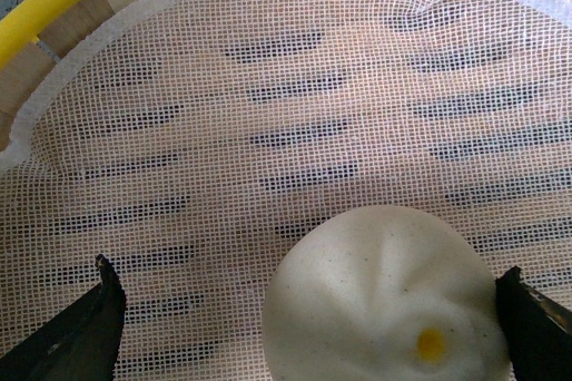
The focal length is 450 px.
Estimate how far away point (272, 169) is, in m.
0.127
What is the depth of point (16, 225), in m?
0.112
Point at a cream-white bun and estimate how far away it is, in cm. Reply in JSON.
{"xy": [384, 331], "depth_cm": 8.3}
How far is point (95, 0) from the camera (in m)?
0.102
